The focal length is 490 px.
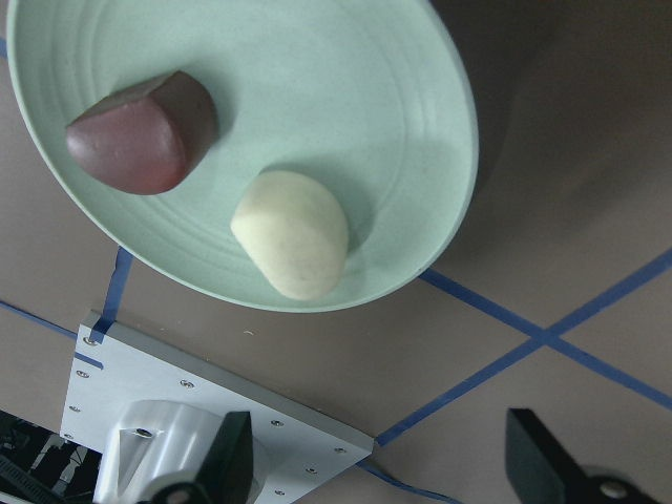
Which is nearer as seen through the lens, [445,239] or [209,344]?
[445,239]

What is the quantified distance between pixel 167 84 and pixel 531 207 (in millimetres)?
166

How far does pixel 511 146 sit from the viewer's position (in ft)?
0.671

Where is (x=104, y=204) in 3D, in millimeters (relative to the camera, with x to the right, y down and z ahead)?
(-121, -24, 249)

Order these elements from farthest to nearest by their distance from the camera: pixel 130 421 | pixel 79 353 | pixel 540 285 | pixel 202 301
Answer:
pixel 130 421 > pixel 79 353 > pixel 202 301 > pixel 540 285

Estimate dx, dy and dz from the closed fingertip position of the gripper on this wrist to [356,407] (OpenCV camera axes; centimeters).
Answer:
(0.1, 6.4, 21.9)

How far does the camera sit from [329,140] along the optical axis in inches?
8.59

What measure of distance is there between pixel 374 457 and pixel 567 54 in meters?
0.364

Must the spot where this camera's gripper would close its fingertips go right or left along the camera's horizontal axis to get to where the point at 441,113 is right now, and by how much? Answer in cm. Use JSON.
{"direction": "right", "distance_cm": 2.7}

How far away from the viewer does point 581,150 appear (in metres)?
0.199

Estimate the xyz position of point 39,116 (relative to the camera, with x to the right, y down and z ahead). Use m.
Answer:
(-0.135, -0.061, 0.217)

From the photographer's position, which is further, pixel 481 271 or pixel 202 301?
pixel 202 301

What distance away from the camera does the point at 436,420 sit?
0.367 metres

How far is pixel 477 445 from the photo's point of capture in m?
0.381

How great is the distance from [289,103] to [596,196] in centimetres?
14.0

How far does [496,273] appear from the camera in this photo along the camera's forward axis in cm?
25.5

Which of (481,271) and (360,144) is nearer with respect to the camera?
(360,144)

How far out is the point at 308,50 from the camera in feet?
0.630

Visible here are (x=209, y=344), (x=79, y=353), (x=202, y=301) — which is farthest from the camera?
(x=79, y=353)

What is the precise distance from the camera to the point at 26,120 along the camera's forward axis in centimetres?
21.4

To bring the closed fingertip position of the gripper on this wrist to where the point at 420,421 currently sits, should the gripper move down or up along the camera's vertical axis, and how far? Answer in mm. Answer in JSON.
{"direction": "down", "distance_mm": 73}

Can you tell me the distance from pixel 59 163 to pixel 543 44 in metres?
0.217

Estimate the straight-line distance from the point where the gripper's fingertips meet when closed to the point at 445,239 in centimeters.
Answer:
8.8

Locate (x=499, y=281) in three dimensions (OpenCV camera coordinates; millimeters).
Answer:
(84, 16, 258)

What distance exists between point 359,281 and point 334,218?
1.65 inches

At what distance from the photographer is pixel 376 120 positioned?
8.12 inches

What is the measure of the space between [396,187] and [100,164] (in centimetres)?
12.9
